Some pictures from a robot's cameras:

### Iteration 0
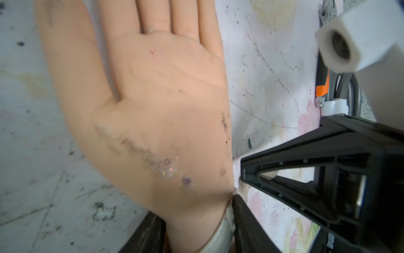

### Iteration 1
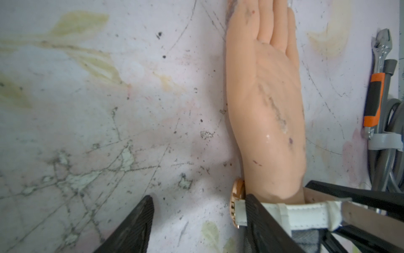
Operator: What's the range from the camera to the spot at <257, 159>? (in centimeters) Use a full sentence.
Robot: In camera coordinates, the spot at <257, 159> has a depth of 9.3 centimeters.
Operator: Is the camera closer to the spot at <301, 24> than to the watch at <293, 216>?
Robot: nope
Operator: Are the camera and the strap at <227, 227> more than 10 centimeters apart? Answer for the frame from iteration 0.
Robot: nope
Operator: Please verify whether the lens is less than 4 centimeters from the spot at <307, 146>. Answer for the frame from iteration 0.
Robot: nope
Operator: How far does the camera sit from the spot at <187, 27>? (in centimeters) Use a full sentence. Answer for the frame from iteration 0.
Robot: From the lens, the spot at <187, 27> is about 8.4 centimeters away.
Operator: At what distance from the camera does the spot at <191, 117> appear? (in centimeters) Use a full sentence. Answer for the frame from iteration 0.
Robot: The camera's distance to the spot at <191, 117> comes out to 7.3 centimeters.
